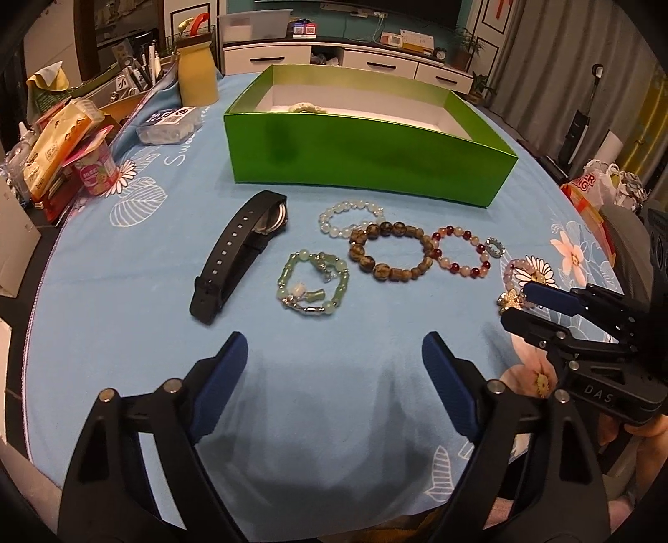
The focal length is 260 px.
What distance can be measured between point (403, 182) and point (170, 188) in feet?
0.76

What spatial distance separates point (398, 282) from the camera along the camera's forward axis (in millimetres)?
182

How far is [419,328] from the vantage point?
16.3 cm

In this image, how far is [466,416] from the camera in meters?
0.06

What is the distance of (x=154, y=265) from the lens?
6.53 inches

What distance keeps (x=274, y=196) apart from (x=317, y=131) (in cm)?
6.2

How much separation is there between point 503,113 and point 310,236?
2.92 meters

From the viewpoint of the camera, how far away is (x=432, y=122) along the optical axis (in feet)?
1.16

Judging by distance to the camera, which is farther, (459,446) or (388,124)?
(388,124)

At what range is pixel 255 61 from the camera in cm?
127.3

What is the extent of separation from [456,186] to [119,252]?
324 millimetres

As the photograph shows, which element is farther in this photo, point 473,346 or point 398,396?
point 473,346

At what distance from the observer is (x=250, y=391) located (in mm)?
129

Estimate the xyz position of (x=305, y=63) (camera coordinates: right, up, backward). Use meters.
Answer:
(-0.197, 1.404, -1.376)

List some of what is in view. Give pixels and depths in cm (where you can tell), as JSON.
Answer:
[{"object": "clear plastic case", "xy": [167, 125]}, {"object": "TV cabinet", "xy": [376, 63], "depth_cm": 144.9}, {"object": "yellow jug", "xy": [196, 71], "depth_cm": 28.3}, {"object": "brown bead bracelet", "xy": [393, 251]}, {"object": "white bead bracelet", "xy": [347, 217]}, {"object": "green box", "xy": [368, 159], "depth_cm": 20.7}]

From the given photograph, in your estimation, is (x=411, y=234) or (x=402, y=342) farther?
(x=411, y=234)

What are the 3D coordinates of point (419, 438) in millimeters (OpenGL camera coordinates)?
(51, -104, -121)

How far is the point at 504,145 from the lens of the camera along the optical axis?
0.675ft
